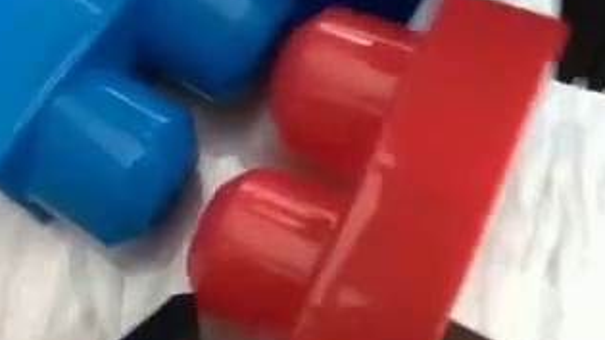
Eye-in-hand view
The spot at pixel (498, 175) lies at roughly 0.08 m from the camera.
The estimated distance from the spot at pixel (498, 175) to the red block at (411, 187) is 0.01 m.
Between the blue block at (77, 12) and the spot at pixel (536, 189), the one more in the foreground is the blue block at (77, 12).
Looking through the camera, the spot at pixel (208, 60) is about 0.10 m away.
